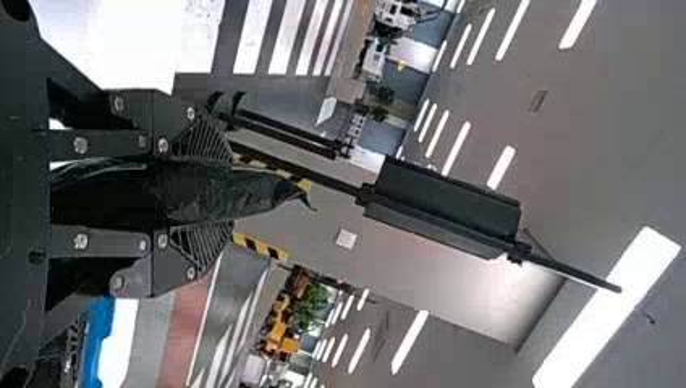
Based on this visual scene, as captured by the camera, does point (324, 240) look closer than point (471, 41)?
Yes

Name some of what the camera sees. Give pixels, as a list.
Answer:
- package (203, 194)

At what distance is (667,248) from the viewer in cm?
176.1

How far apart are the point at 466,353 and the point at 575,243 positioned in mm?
1461

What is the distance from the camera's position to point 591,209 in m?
2.442

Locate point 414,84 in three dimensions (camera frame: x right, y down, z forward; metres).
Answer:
(2.043, -3.090, 10.053)

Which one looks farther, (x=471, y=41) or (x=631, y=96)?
(x=471, y=41)

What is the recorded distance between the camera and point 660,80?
226.1cm

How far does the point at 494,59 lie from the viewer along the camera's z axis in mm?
6052

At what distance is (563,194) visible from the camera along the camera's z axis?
281.8 centimetres

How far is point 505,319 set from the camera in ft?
8.169

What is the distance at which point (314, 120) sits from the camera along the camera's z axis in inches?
233.77

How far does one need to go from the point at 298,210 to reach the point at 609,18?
321.7cm

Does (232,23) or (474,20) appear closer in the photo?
(232,23)

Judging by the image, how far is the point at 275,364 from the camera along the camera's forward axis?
835.2 centimetres

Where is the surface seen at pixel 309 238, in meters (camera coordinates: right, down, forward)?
(-0.242, 0.331, 2.497)

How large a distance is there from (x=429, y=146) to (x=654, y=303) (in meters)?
6.830

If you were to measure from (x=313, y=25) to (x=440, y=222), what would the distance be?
119.67 inches
